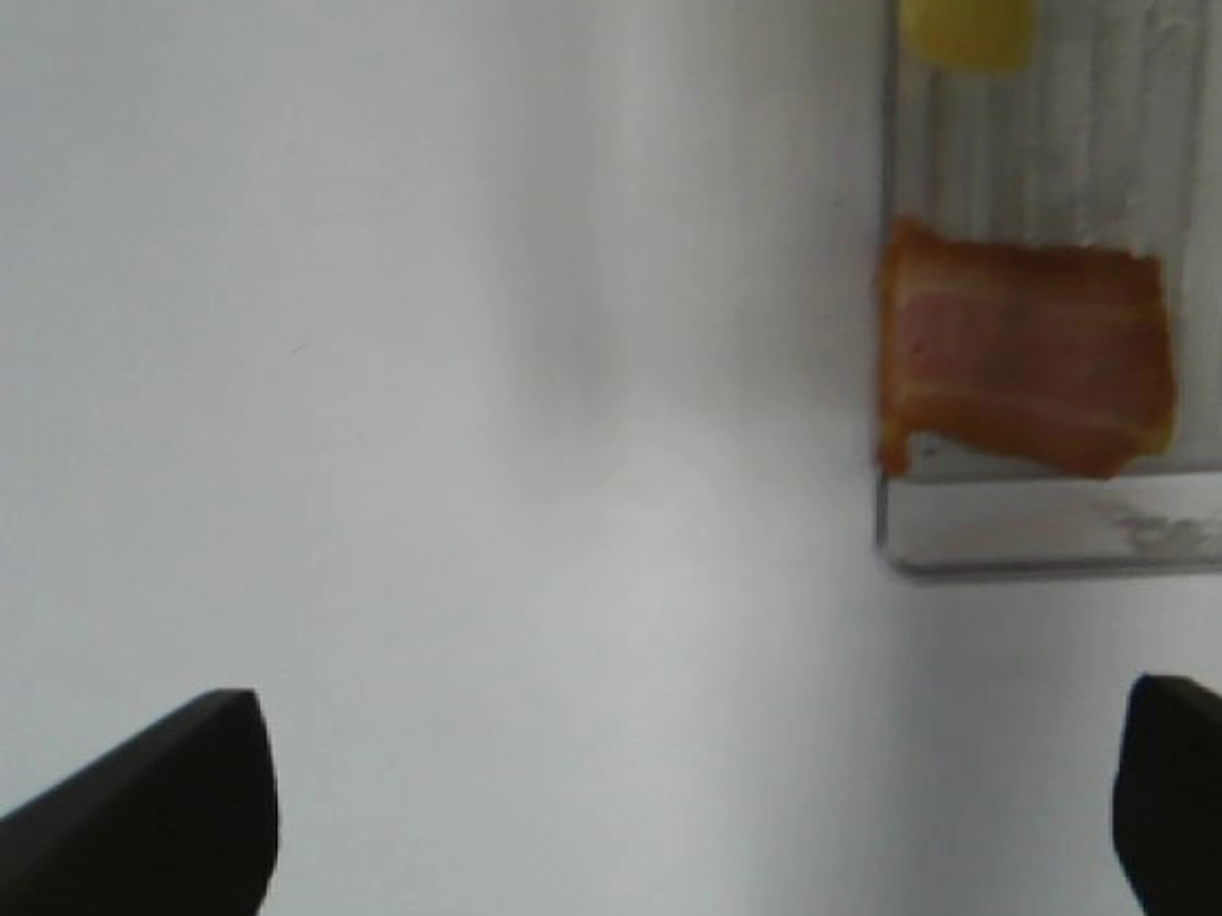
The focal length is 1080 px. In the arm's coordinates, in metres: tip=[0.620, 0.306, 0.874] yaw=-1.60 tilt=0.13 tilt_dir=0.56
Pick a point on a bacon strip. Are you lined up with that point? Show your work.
Bacon strip: at (1021, 350)
Going straight down, the gripper lands at: (728, 465)
Gap right in the picture ≈ 0.064 m
Gap up in the picture ≈ 0.030 m
Picture right, in the arm's axes = (cos(yaw), sin(yaw)) = (cos(-1.60), sin(-1.60)) = (-0.029, -1.000)
Picture up, in the arm's axes = (-sin(yaw), cos(yaw)) = (1.000, -0.029)
Move = gap right * picture right + gap up * picture up = 0.064 * (-0.029, -1.000) + 0.030 * (1.000, -0.029) = (0.028, -0.065) m
Target = tip + move = (0.620, 0.306) + (0.028, -0.065) = (0.648, 0.241) m
Distance to move = sqrt(0.028^2 + (-0.065)^2) = 0.071 m
Lined up (within 0.02 m)? 0.071 >= 0.02, so no
